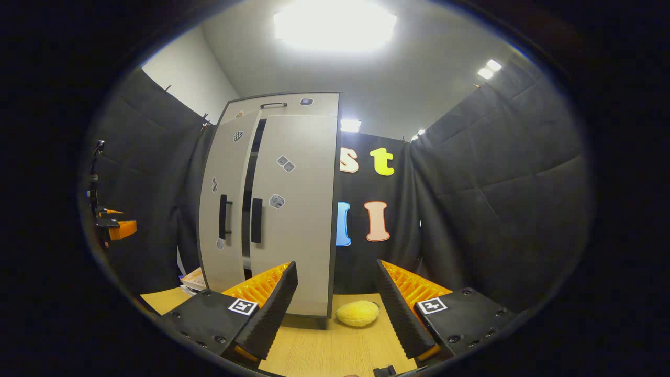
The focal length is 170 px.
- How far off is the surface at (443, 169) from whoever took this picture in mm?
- Around 842 millimeters
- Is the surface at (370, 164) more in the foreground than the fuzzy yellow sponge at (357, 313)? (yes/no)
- No
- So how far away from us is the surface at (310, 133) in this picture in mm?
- Around 495 millimeters
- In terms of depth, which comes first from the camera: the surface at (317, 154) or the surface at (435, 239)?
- The surface at (317, 154)
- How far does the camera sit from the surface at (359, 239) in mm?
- Around 986 millimeters
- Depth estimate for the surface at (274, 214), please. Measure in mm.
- Around 446 millimeters
